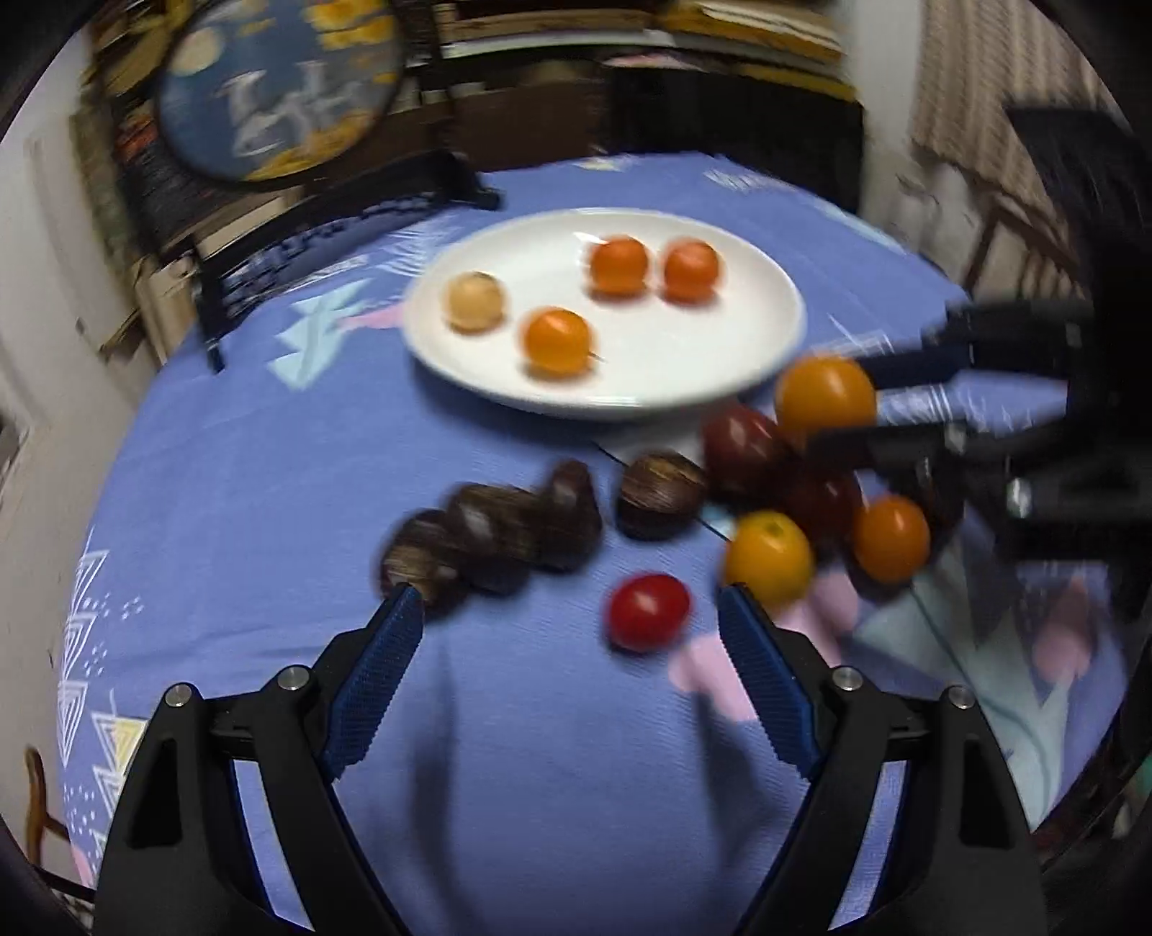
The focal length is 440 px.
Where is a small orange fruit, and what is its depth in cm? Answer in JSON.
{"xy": [558, 339], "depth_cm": 21.6}
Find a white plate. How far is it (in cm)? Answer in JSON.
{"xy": [666, 356], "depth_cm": 24.5}
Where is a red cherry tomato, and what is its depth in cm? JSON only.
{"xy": [649, 605], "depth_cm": 13.8}
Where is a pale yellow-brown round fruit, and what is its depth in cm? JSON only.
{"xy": [474, 297], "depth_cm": 25.1}
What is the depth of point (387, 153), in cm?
88.3
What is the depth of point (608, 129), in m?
0.948
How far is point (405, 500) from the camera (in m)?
0.202
